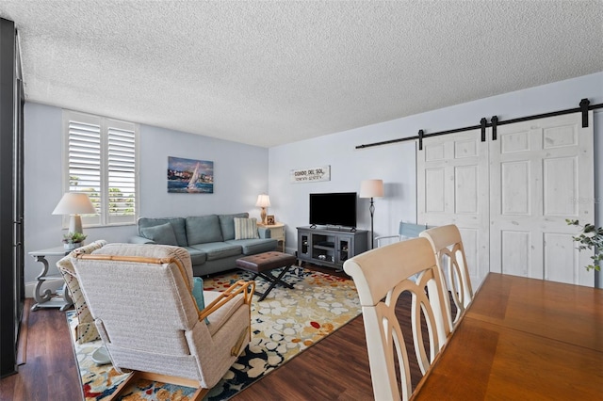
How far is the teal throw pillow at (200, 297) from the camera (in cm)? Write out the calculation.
Edges: (199, 277), (206, 324)
True size ≈ 31.8 cm
Apparent size = sqrt((206 - 199)^2 + (324 - 277)^2) = 48 px
Focal length ≈ 260 px
Distance from the camera = focal length * true size / apparent size = 260 * 31.8 / 48 = 172.2 cm
